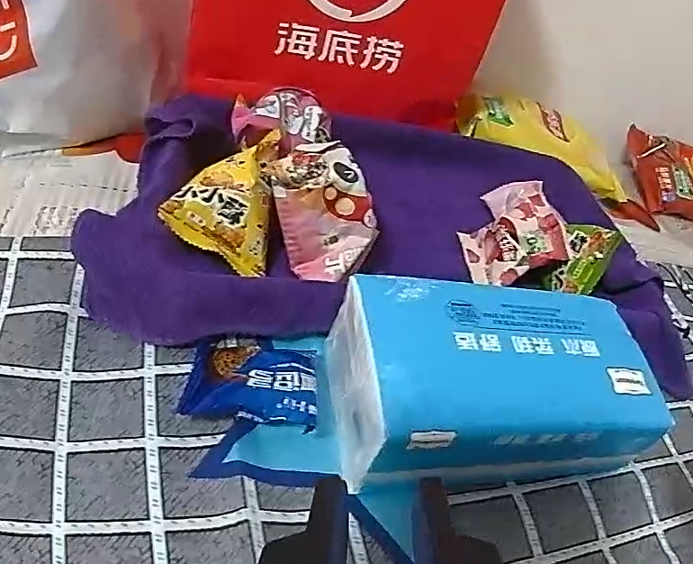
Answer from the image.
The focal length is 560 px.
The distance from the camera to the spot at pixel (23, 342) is 24.3 cm.
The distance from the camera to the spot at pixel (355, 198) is 30.3 cm.
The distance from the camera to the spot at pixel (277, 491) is 22.1 cm.
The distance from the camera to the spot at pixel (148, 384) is 24.7 cm.
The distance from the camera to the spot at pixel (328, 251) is 31.3 cm.
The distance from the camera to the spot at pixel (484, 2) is 37.5 cm.
